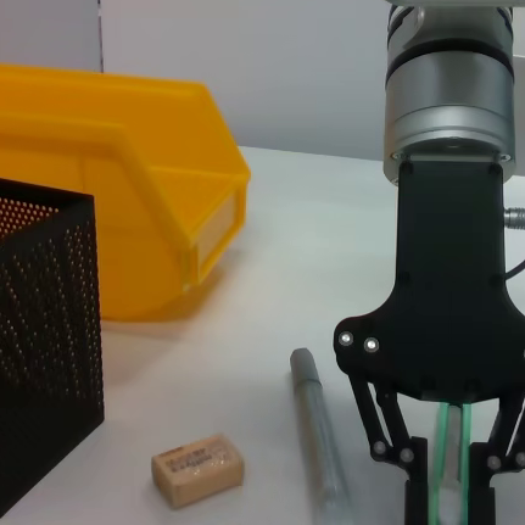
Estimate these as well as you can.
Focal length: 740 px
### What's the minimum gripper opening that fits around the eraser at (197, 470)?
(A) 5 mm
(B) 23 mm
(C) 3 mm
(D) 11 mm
B

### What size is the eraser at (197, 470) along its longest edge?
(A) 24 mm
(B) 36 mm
B

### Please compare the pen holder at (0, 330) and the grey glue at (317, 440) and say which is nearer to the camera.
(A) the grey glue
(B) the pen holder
B

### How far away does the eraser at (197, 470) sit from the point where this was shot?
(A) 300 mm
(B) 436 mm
A

